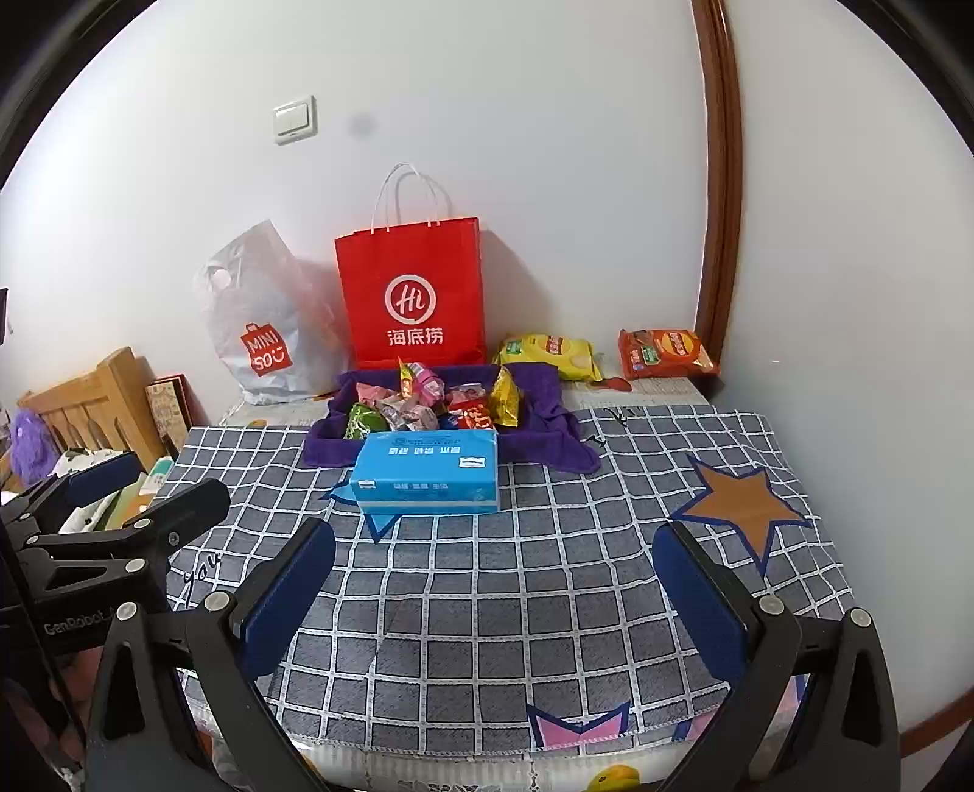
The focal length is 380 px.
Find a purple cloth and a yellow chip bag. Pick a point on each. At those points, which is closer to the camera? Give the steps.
Purple cloth: at (542, 435), depth: about 44.7 cm
Yellow chip bag: at (573, 359), depth: about 63.8 cm
Comparison: 44.7 < 63.8
Answer: purple cloth
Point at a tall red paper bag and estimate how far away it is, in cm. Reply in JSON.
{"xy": [411, 281], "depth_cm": 55.4}
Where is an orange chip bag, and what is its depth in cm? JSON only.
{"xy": [651, 353], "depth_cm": 64.8}
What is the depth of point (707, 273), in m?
0.64
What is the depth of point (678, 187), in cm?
56.1
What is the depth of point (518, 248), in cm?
63.3
